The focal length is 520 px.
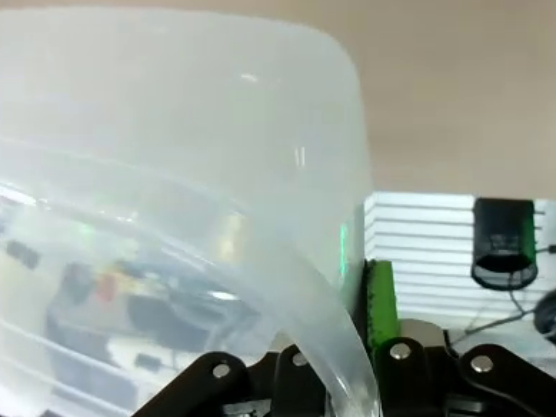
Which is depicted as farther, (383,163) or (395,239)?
(395,239)

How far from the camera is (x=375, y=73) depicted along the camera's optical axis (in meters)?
0.361

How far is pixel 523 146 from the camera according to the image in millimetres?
368

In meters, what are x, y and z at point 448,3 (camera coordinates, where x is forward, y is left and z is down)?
(0.303, -0.107, -0.131)

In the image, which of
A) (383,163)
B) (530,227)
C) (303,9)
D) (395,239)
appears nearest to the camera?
(303,9)

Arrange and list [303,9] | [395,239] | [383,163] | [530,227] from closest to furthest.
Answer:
[303,9] < [383,163] < [530,227] < [395,239]

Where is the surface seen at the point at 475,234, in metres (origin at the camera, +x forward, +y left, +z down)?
(0.587, -0.233, 0.033)

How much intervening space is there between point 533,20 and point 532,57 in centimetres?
2.9

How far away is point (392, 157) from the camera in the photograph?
0.415 metres

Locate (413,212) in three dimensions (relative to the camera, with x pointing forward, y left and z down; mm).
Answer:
(662, -176, 5)

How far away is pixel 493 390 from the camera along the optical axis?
0.094 m

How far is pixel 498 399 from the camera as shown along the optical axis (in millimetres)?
93

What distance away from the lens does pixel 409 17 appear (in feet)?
1.046

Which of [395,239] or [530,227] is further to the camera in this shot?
[395,239]

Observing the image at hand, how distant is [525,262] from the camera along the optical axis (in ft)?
1.783

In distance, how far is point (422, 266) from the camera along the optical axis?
0.741 m

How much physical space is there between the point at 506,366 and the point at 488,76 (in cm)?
28.3

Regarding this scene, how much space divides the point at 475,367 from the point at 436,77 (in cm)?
28.6

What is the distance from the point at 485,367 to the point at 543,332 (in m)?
0.778

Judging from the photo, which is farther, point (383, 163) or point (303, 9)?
point (383, 163)

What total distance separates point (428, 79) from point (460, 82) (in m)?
0.024

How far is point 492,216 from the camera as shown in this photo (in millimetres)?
584

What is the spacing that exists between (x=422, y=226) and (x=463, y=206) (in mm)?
68
